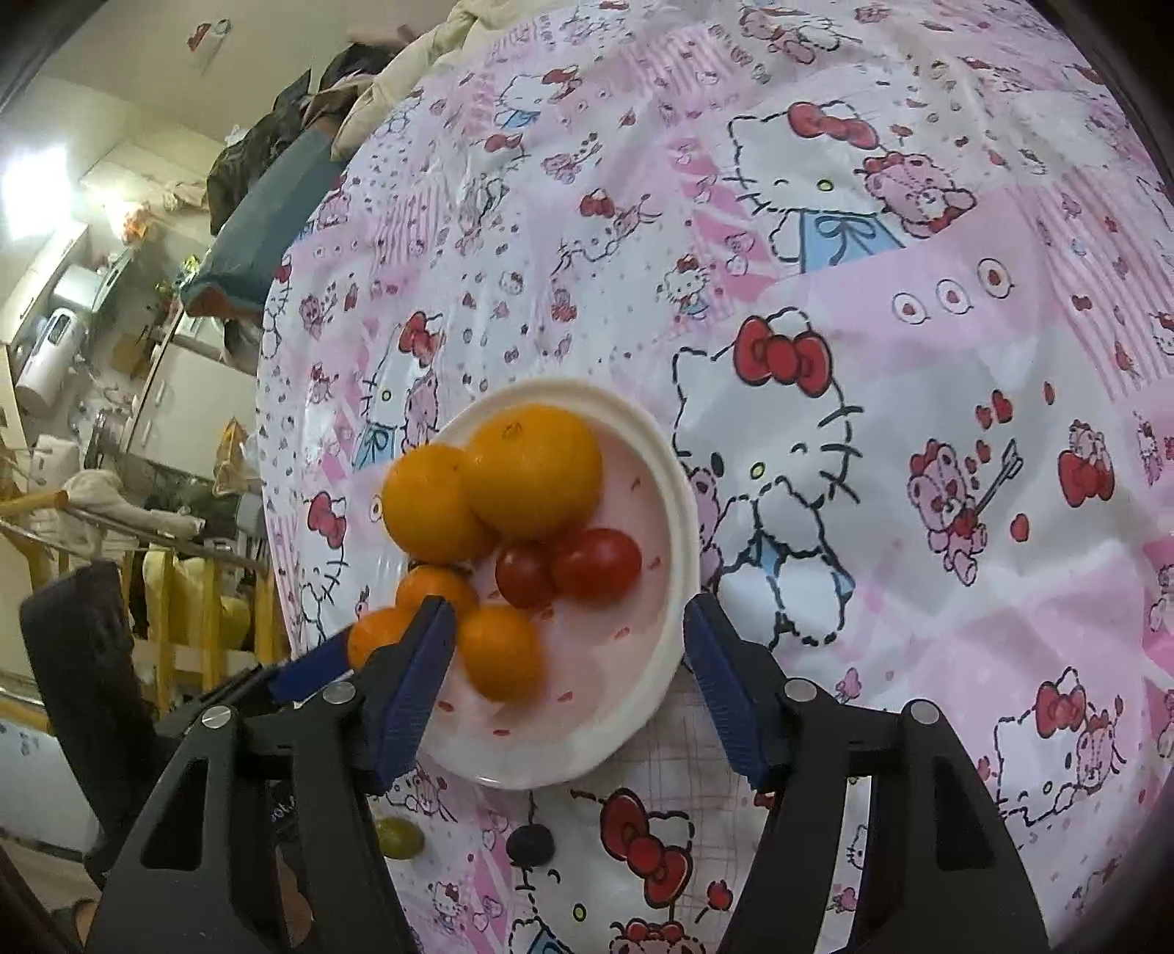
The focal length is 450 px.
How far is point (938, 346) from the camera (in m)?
0.118
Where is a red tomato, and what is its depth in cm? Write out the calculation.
Position in the image: (596, 564)
Opposite edges: (596, 528), (596, 602)
Size in the image = 602 - 528 = 74 px
True size ~ 3.0 cm
Depth = focal length * true size / size in the image = 450 * 3.0 / 74 = 18.2 cm
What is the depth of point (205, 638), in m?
1.154
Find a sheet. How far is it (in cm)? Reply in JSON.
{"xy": [870, 249], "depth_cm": 14.1}
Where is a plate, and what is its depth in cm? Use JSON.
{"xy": [613, 660], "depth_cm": 18.0}
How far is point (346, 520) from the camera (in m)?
0.312
